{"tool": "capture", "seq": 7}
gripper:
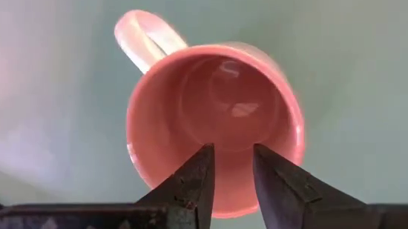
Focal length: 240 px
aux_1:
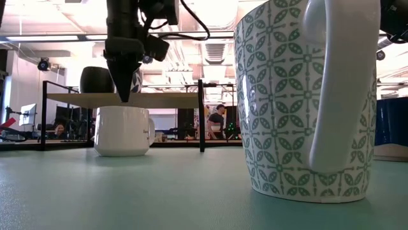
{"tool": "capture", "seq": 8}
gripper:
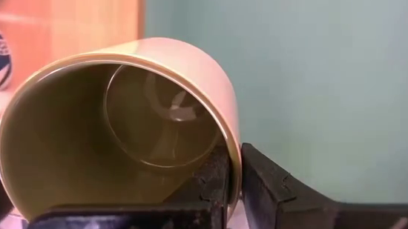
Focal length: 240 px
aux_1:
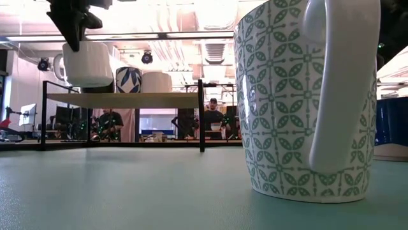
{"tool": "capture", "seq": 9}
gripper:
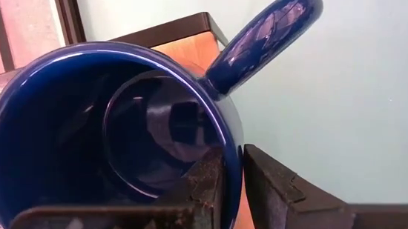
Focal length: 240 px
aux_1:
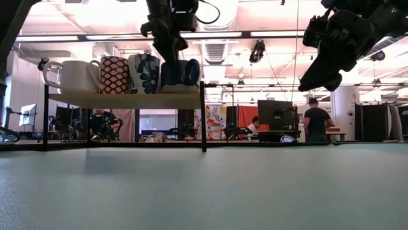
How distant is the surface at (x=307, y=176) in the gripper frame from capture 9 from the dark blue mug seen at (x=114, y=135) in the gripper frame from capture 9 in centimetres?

24.9 centimetres

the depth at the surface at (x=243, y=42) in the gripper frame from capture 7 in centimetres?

18.9 centimetres

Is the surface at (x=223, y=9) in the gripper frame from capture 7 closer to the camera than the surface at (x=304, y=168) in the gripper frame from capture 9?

yes

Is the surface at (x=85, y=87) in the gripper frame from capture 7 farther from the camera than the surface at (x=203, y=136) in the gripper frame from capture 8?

yes

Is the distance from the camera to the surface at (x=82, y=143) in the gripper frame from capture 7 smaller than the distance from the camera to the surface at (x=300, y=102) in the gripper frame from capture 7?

no

